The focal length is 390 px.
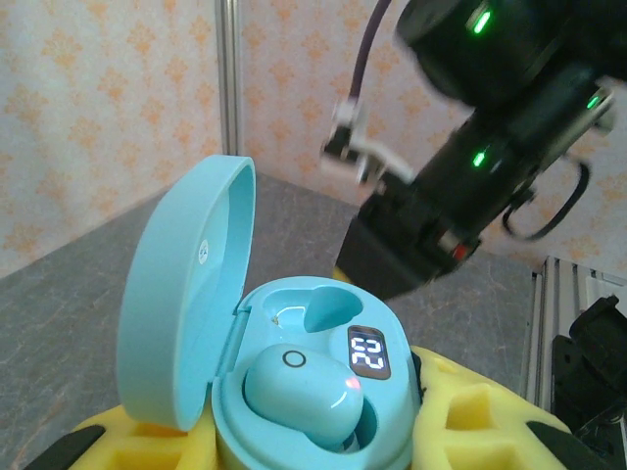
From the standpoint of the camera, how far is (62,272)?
58.3cm

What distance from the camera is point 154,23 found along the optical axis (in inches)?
25.95

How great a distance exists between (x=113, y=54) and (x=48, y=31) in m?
0.100

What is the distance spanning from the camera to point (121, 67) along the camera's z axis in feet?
2.088

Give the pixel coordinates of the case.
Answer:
(191, 294)

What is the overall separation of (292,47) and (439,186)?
0.643 m

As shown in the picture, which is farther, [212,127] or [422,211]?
[212,127]

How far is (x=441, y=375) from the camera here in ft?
0.245

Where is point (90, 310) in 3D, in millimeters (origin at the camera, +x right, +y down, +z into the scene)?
(-301, 104, 528)

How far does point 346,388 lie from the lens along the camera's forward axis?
0.209 feet

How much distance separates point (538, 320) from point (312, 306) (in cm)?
60.8

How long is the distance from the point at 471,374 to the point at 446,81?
0.560ft

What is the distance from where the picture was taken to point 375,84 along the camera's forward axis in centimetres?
72.1

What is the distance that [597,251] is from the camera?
2.215ft

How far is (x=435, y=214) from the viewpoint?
21.3cm

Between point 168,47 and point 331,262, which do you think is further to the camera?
point 168,47

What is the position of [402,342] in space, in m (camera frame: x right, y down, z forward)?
(0.021, 0.024, 0.086)

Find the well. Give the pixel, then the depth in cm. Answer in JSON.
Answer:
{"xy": [323, 308], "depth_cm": 10.1}

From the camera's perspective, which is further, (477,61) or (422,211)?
(422,211)
